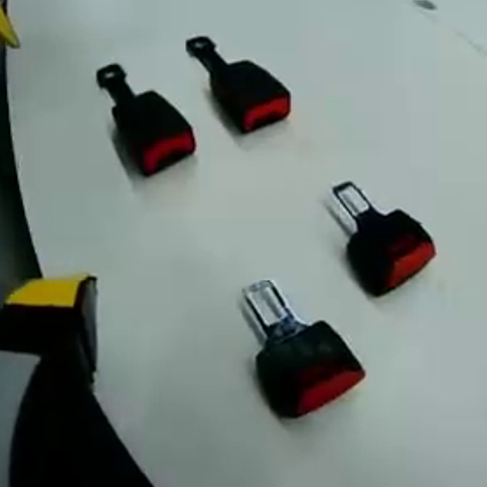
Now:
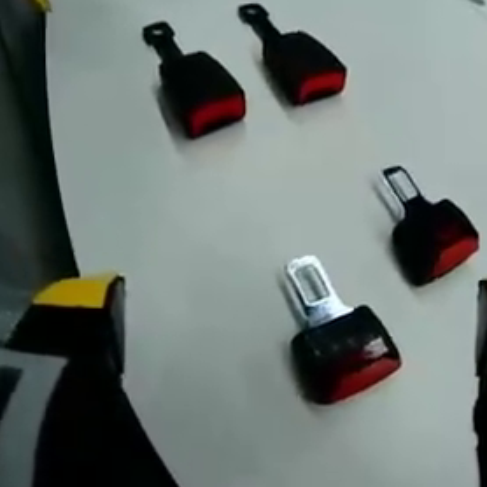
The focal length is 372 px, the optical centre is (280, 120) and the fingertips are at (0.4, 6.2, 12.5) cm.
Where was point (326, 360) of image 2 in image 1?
[290, 375]
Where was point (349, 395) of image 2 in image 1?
[315, 407]
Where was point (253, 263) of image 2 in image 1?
[213, 289]
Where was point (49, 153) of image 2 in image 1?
[18, 196]
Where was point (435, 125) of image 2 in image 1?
[385, 136]
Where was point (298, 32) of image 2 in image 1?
[244, 61]
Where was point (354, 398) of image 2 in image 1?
[320, 410]
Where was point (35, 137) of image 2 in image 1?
[3, 177]
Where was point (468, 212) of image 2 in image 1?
[420, 220]
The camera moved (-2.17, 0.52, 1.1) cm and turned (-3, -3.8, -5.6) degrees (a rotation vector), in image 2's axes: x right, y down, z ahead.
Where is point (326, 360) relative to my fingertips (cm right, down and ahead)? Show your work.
Match in image 1: (290, 375)
Lens distortion: too large to triangulate
Depth by eye ≈ 15.9 cm
Right of the camera ≈ 2.3 cm
Down from the camera ≈ 12.2 cm
Offset = (right, down, depth) − fingertips = (2.3, 12.2, 15.9) − (0.4, 6.2, 12.5) = (1.9, 6.0, 3.4) cm
Between the fingers? no
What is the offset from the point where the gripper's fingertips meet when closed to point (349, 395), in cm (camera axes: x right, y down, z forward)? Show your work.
Match in image 1: (315, 407)
Lens distortion: too large to triangulate
Depth by eye ≈ 15.3 cm
Right of the camera ≈ 3.6 cm
Down from the camera ≈ 14.3 cm
Offset = (right, down, depth) − fingertips = (3.6, 14.3, 15.3) − (0.4, 6.2, 12.5) = (3.2, 8.1, 2.8) cm
Between the fingers? no
